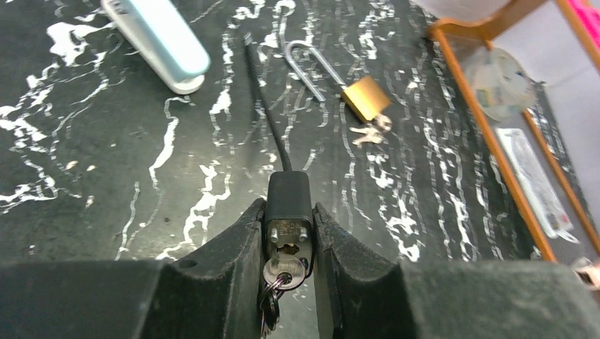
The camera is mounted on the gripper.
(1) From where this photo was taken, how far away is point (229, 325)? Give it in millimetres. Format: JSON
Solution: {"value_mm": 61}
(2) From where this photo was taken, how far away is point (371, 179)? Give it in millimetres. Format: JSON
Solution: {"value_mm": 337}
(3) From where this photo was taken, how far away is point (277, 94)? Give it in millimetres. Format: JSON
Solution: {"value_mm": 317}
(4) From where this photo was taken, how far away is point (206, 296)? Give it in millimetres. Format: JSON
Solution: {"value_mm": 47}
